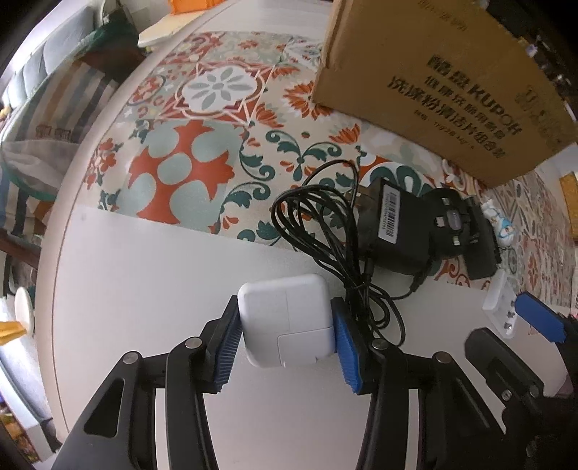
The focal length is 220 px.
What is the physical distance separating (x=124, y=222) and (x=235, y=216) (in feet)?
0.29

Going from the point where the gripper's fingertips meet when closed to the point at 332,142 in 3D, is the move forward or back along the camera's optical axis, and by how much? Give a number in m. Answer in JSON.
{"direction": "forward", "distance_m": 0.031}

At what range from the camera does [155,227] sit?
135 mm

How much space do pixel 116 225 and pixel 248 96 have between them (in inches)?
6.15

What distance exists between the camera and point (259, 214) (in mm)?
143

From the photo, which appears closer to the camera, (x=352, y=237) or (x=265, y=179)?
(x=352, y=237)

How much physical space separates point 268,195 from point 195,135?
8.2 centimetres

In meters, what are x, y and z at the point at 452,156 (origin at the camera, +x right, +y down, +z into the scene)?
(0.164, -0.089, 0.161)

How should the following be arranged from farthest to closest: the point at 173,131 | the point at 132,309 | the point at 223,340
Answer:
the point at 173,131 > the point at 132,309 > the point at 223,340

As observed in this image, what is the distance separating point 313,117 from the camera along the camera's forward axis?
165 mm

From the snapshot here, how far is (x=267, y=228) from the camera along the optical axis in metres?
0.14

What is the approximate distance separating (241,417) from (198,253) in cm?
11.6

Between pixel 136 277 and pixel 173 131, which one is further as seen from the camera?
pixel 173 131

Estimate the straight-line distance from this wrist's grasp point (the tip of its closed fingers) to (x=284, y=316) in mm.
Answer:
32

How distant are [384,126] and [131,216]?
0.726ft

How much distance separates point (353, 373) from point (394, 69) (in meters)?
0.18

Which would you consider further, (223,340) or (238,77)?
(238,77)

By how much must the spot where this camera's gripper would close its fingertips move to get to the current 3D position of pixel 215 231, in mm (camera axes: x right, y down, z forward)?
(-46, -44, 8)

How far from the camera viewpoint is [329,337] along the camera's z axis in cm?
9.9

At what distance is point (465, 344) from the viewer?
5.43 inches

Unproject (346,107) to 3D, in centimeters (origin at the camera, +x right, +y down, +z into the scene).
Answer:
(5.1, -11.7, 15.7)

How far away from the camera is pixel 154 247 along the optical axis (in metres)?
0.13

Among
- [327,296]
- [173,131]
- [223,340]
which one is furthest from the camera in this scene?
[173,131]

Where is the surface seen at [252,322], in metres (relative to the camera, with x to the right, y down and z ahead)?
(-0.016, 0.035, 0.097)

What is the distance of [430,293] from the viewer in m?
0.14

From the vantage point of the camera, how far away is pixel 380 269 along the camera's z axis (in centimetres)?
14.3

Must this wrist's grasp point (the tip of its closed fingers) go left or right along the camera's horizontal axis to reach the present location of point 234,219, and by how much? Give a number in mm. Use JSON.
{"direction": "left", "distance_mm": 33}
